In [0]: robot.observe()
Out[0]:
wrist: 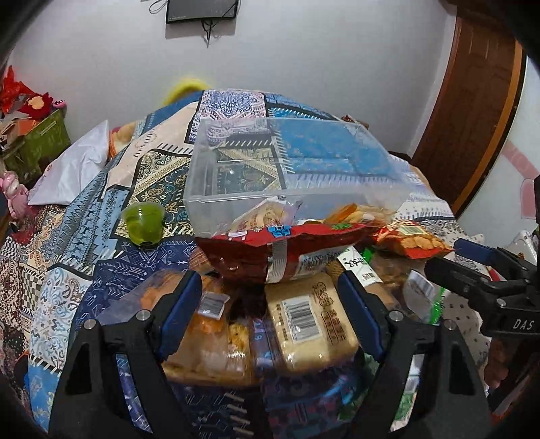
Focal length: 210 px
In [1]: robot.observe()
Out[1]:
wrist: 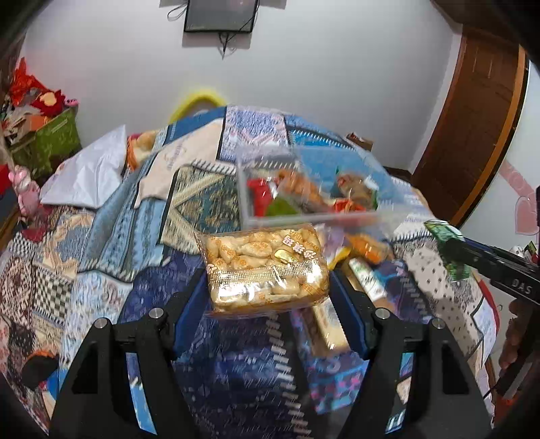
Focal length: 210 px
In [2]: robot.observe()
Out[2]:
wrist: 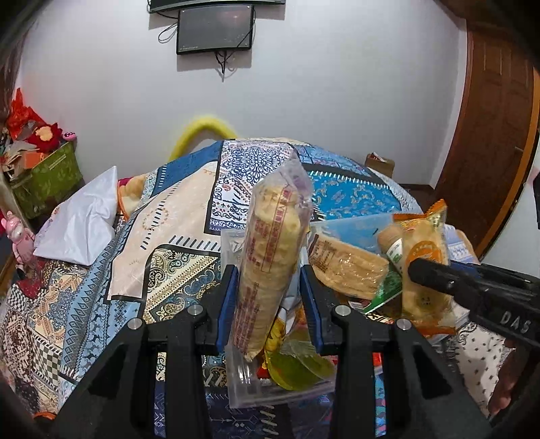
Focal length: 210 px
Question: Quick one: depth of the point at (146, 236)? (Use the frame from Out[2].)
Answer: 28.4 centimeters, roughly.

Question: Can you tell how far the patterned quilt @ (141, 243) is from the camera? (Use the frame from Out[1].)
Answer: Maybe 25.9 centimeters.

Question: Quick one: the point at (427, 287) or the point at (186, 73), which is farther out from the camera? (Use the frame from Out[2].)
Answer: Probably the point at (186, 73).

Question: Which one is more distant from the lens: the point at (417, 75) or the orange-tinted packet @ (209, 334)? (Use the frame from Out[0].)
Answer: Looks like the point at (417, 75).

